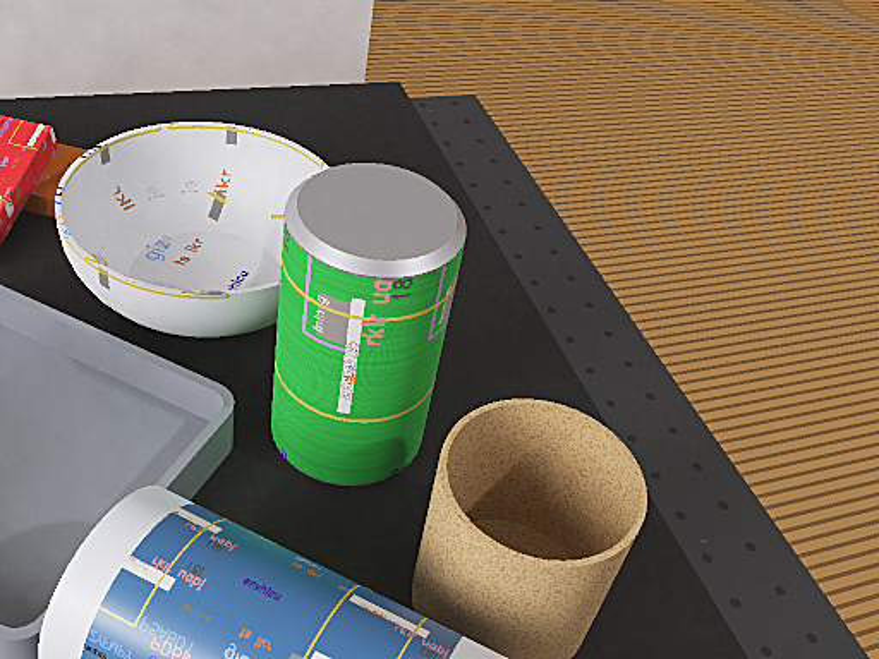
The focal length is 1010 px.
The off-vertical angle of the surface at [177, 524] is 71 degrees.
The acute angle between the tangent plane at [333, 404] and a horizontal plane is 90 degrees.
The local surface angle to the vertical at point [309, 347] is 0 degrees.
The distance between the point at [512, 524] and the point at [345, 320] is 12 cm.
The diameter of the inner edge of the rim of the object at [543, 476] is 7 cm.
